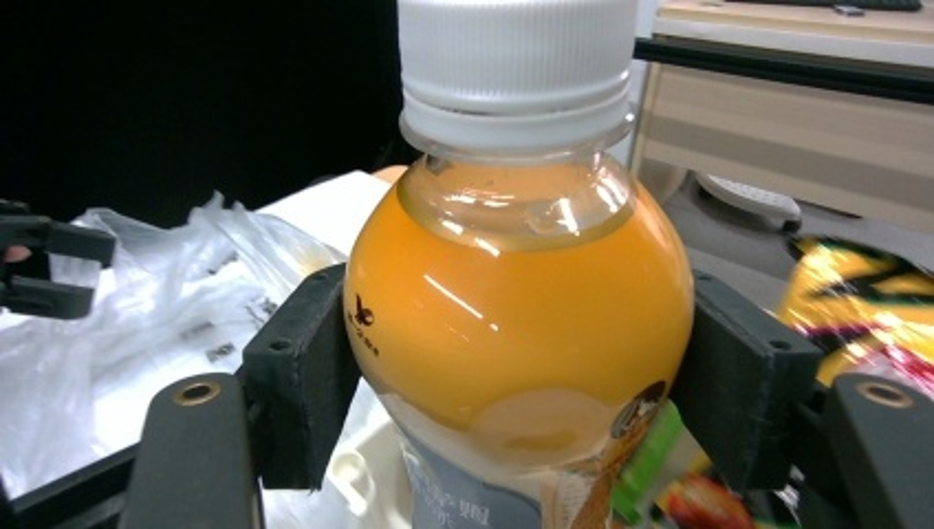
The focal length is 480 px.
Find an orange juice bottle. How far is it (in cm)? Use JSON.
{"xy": [520, 289], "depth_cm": 6.2}
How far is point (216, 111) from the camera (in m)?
1.286
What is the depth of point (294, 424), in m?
0.071
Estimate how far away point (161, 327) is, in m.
0.410
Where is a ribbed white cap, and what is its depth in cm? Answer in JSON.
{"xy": [516, 62], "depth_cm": 5.3}
